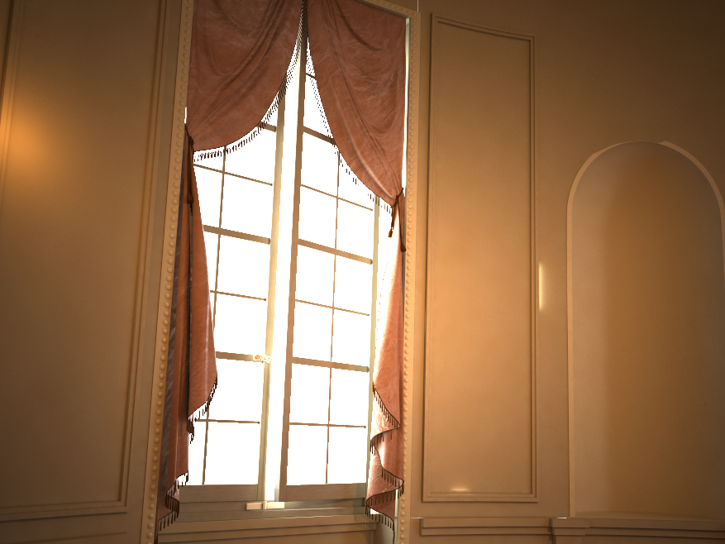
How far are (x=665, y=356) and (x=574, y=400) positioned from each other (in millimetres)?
690

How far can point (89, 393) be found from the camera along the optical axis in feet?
9.46

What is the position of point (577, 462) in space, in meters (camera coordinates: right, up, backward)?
(1.31, -1.16, -4.38)

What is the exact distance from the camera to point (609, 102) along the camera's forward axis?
15.0 feet

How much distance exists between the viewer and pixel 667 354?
4.60 m

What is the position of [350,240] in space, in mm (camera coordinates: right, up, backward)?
(-69, 177, -4144)

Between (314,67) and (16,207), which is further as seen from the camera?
(314,67)

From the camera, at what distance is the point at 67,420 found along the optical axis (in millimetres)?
2792

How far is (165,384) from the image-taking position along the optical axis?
3.15 meters

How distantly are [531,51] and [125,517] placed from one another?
11.5 feet

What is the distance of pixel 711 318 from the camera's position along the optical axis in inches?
173

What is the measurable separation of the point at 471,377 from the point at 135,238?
1.96m

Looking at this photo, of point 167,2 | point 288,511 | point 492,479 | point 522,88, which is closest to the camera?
point 167,2

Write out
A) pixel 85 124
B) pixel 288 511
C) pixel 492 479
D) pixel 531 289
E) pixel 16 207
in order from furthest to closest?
pixel 531 289
pixel 492 479
pixel 288 511
pixel 85 124
pixel 16 207

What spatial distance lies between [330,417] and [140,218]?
1.43 metres

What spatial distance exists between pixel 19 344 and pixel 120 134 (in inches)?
39.1

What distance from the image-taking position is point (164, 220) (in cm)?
327

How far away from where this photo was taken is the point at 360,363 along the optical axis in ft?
13.4

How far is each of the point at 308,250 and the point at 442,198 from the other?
0.86 metres

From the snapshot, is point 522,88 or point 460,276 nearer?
point 460,276

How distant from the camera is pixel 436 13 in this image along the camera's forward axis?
175 inches

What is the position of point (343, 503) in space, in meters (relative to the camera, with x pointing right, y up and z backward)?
(-0.10, -1.24, -3.86)

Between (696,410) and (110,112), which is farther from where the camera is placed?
(696,410)
